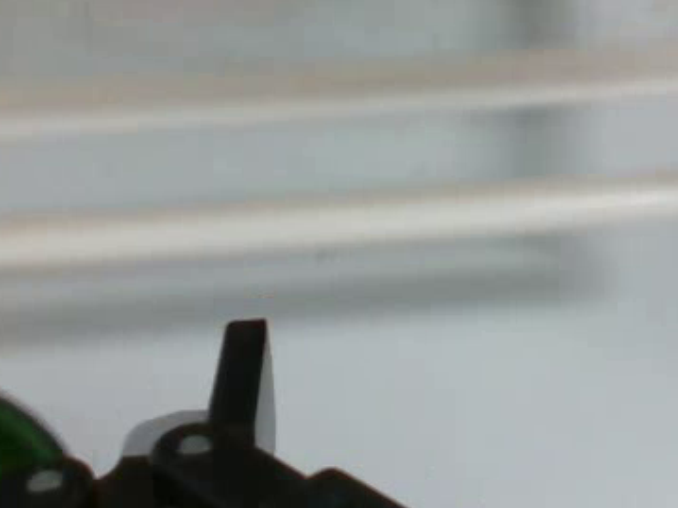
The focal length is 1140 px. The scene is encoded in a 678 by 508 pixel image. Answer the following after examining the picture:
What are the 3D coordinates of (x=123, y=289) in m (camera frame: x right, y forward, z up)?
(-0.093, 0.494, -0.015)

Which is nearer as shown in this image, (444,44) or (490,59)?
(490,59)

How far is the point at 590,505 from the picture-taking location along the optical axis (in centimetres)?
46.3

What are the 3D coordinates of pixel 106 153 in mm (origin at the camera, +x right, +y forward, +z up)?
(-107, 524, 46)

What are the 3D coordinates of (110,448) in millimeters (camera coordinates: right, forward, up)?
(-92, 463, -78)

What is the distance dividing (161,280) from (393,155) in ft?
0.404

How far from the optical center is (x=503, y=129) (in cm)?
54.3

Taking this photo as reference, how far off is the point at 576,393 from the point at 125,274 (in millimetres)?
199

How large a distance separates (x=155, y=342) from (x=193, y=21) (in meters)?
0.175

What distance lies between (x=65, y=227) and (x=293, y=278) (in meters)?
0.133

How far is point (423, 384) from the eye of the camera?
0.484 meters

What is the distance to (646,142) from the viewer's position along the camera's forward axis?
54.4cm

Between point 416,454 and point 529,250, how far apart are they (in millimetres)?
108

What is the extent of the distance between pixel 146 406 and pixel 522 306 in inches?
6.56

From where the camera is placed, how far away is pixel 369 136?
1.761 feet

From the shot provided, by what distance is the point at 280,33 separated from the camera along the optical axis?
1.853ft

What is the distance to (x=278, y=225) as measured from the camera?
40.2 cm

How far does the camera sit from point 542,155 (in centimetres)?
53.8

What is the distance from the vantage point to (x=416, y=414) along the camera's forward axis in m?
0.478
